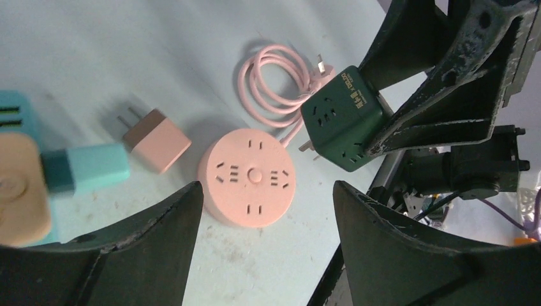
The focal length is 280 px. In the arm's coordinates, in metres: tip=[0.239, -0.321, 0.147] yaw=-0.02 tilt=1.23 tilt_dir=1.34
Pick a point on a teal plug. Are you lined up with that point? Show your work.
Teal plug: pixel (83, 169)
Going straight down, the gripper lands at: (194, 207)
Error right in the image ≈ -0.090 m
Error up in the image ≈ 0.013 m
Image right, in the arm's axes = (cos(yaw), sin(yaw)) = (cos(-0.02), sin(-0.02)) = (1.000, -0.020)
Image up, in the arm's axes = (-sin(yaw), cos(yaw)) = (0.020, 1.000)
Move = error right * image right + error up * image up = -0.090 * (1.000, -0.020) + 0.013 * (0.020, 1.000) = (-0.090, 0.015) m
Goal = tip + move = (0.239, -0.321) + (-0.090, 0.015) = (0.149, -0.306) m
Length of the move = sqrt((-0.090)^2 + 0.015^2) = 0.091 m
Lined up (within 0.02 m)? 0.091 >= 0.02, so no
